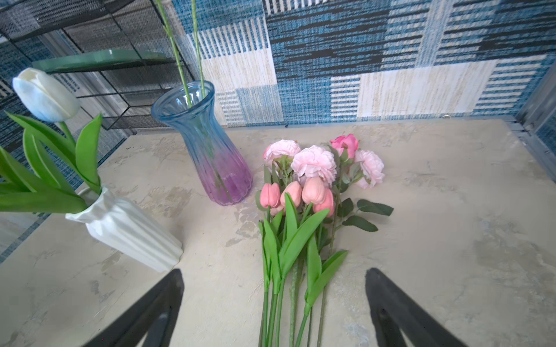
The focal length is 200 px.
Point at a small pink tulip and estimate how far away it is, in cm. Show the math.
Pixel: (313, 194)
Endpoints: (311, 202), (317, 177)
Apparent size = √((317 - 311)² + (202 - 177)²) = 26 px
Actual size ≈ 4.0 cm
Depth = focal length × actual size / apparent size = 200 × 4.0 / 26 = 30.8 cm
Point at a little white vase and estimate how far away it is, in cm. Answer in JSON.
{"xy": [116, 222], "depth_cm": 26.9}
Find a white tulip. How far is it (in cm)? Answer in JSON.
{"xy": [47, 99], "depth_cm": 17.8}
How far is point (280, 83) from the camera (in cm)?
53.8
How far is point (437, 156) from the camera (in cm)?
41.3
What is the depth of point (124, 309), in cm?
33.8
